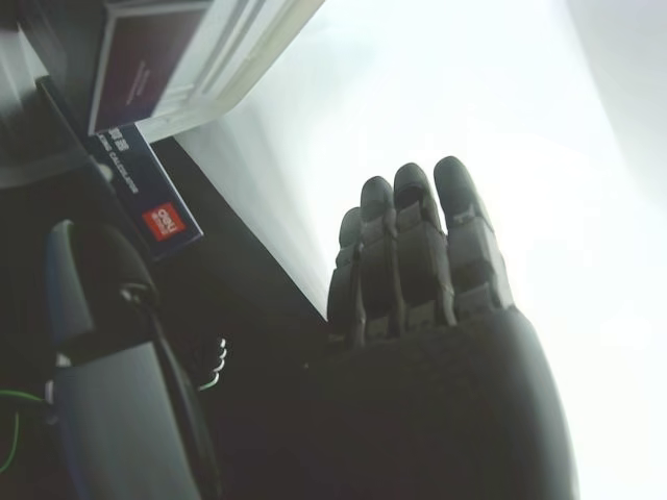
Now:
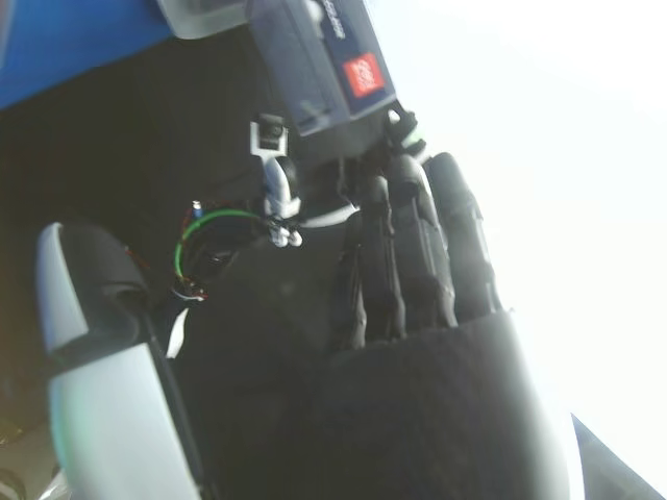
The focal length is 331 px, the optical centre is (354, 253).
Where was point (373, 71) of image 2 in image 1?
[173, 217]
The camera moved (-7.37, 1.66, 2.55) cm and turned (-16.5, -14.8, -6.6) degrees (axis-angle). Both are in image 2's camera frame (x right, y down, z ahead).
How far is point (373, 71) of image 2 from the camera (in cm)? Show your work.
Match in image 1: (173, 217)
Lens distortion: small
With the camera's turn undone = (173, 217) rotated by (16.5, 14.8, 6.6) degrees = (273, 107)
Shift in x = 273 - 373 = -100 px
Pixels from centre = 273 - 354 = -81 px
Depth = (focal length * move right - pixels from centre * move ahead) / shift = (331 * (-7.37) - (-81) * 2.55) / (-100) = (-2439.47 - (-206.55)) / (-100) = -2232.92 / (-100) = 22.3 cm
